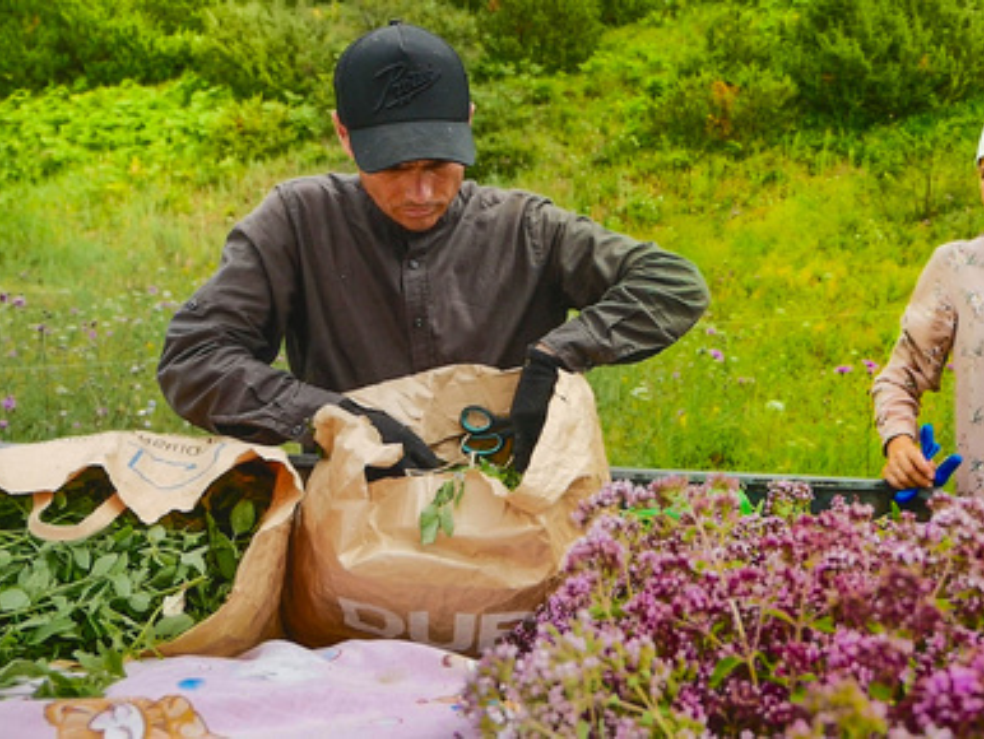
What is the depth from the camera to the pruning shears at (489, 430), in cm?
172.1
